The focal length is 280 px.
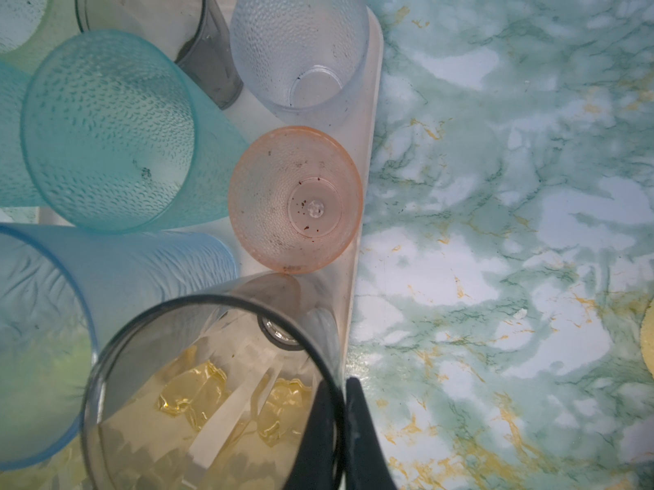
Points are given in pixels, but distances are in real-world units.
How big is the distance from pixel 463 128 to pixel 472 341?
160 millimetres

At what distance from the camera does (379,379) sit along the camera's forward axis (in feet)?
0.76

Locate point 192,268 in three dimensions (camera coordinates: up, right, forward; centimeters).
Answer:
(-1.3, -7.9, 16.5)

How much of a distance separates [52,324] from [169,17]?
197 millimetres

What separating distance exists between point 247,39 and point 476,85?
171 millimetres

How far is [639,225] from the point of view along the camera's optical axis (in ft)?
0.68

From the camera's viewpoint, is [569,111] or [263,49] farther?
[569,111]

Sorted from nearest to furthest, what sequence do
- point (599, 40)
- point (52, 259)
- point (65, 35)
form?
point (52, 259)
point (65, 35)
point (599, 40)

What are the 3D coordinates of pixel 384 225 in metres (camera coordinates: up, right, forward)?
(0.015, 0.048, 0.223)

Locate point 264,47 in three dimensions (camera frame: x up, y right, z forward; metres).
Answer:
(0.115, -0.039, 0.169)

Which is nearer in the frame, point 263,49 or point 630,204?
point 263,49

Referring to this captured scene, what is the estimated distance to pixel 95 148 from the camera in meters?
0.14

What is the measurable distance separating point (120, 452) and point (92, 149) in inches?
4.87

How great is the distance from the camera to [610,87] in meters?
0.20

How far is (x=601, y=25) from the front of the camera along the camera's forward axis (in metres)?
0.20

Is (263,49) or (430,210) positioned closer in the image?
(263,49)

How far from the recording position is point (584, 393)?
0.22 m

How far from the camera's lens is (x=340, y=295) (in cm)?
22.6

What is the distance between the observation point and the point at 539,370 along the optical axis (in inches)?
8.67

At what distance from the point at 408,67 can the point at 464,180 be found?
0.10 m

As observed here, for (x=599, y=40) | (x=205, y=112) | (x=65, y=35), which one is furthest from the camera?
(x=599, y=40)

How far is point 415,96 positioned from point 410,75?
1.6cm

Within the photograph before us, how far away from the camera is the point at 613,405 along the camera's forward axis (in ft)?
0.71
